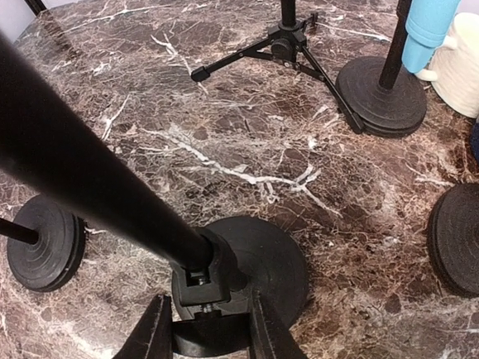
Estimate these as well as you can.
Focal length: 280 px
Hauling the tripod seen at column 285, row 40 over to the pole seen at column 10, row 117, which side of the tripod seen at column 285, row 40 is the trailing side, left or right? Right
Tapping the tripod seen at column 285, row 40 on its right side as the camera sees it: will that move the tripod seen at column 285, row 40 away from the pole seen at column 10, row 117? No
In top-left-origin pixel coordinates, is the y of the tripod seen at column 285, row 40 minus the y of the pole seen at column 10, row 117 negative or positive? Negative
